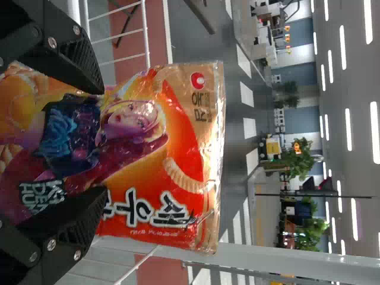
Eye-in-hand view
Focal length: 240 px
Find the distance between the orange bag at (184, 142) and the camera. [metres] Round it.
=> 0.17
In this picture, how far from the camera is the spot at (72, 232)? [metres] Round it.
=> 0.12
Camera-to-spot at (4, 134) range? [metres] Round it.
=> 0.17
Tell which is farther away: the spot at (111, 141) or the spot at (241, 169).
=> spot at (241, 169)
